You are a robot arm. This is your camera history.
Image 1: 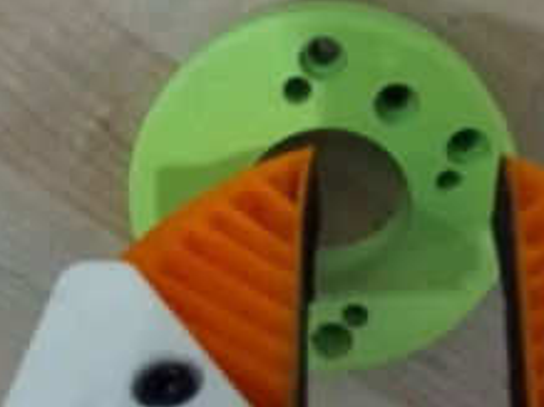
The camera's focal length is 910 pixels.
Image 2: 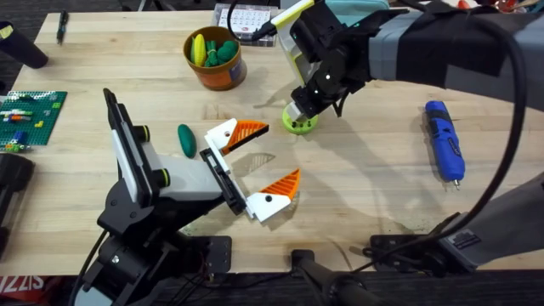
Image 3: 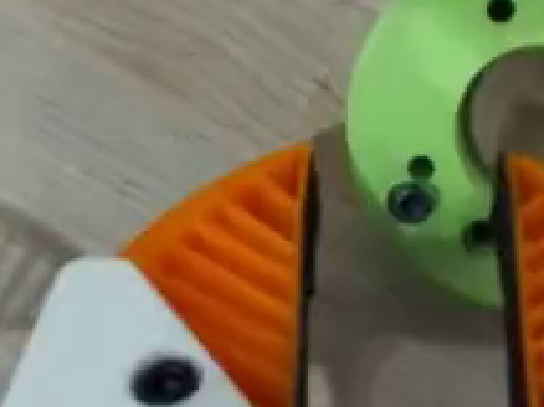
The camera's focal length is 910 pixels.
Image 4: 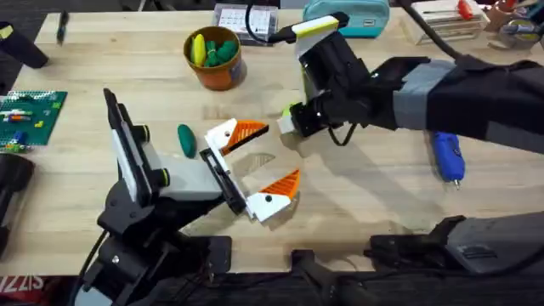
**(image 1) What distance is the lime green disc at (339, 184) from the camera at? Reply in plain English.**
Looks like 0.226 metres.

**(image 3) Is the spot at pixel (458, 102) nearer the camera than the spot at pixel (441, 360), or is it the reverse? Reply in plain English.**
The spot at pixel (458, 102) is closer to the camera.

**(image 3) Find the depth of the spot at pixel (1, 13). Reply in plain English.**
Looks like 0.247 metres.

